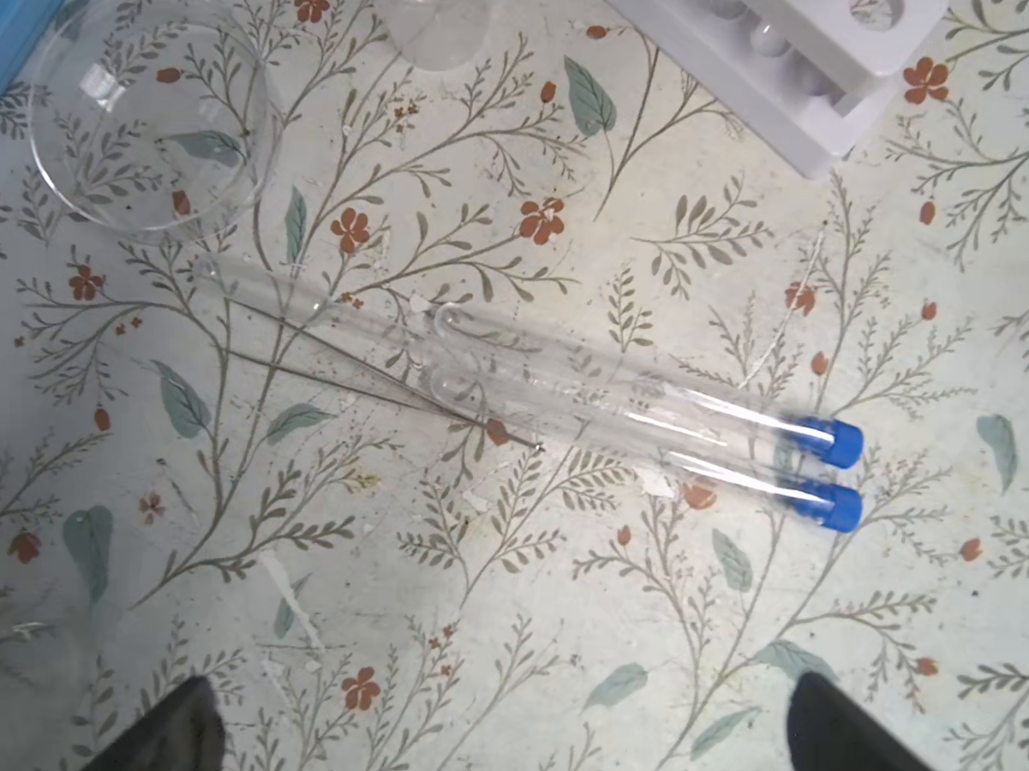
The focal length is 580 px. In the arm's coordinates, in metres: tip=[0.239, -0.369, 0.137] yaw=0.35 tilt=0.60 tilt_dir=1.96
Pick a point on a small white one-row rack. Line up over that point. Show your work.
Small white one-row rack: pixel (794, 20)
Going straight down, the gripper lands at: (502, 571)
Error right in the picture ≈ 0.095 m
Error up in the picture ≈ 0.170 m
Picture right, in the arm's axes = (cos(yaw), sin(yaw)) = (cos(0.35), sin(0.35)) = (0.939, 0.343)
Picture up, in the arm's axes = (-sin(yaw), cos(yaw)) = (-0.343, 0.939)
Move = error right × picture right + error up × picture up = 0.095 × (0.939, 0.343) + 0.170 × (-0.343, 0.939) = (0.031, 0.192) m
New position = tip + move = (0.239, -0.369) + (0.031, 0.192) = (0.270, -0.177) m
Distance to move = √(0.031² + 0.192²) = 0.194 m
Already lined up (within 0.02 m)? 0.194 ≥ 0.02, so no
